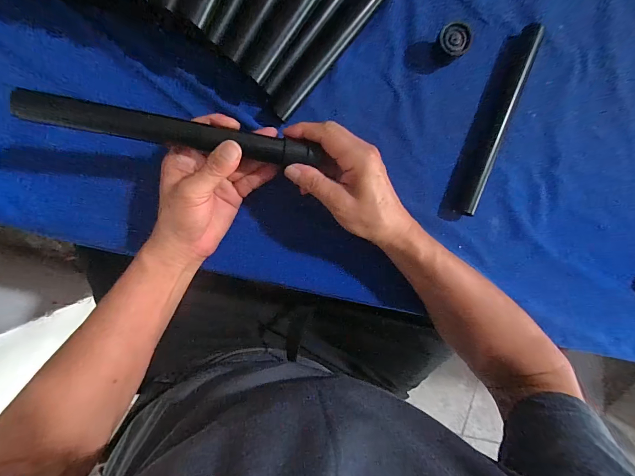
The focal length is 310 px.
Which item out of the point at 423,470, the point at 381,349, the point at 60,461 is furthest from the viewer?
the point at 381,349

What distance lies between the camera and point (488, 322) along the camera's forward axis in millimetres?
311

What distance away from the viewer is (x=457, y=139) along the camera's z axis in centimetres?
35.8

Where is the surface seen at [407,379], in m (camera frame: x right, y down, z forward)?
(0.141, 0.223, 0.481)

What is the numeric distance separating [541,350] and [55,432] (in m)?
0.440

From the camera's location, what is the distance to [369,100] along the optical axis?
1.163 feet

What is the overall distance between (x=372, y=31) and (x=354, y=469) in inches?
15.92

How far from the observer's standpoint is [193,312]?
1.471 feet

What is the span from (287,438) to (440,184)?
1.002 ft

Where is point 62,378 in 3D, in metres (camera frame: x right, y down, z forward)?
(-0.212, 0.117, 0.255)

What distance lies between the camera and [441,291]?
31.9cm

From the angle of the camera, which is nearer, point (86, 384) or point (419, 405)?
point (86, 384)

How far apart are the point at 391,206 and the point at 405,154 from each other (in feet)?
0.368

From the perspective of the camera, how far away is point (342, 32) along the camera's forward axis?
328mm

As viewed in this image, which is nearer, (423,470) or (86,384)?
(423,470)

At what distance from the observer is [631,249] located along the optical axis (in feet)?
1.385

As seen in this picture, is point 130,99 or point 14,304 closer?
point 130,99

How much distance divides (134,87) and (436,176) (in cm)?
36.1

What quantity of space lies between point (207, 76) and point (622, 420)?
1.711 metres

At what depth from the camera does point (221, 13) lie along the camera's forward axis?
29.2 centimetres

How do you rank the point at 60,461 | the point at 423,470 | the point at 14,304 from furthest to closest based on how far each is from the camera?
1. the point at 14,304
2. the point at 60,461
3. the point at 423,470

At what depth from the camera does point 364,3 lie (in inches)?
12.74

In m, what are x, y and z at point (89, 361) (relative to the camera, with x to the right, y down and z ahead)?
(-0.195, 0.105, 0.261)
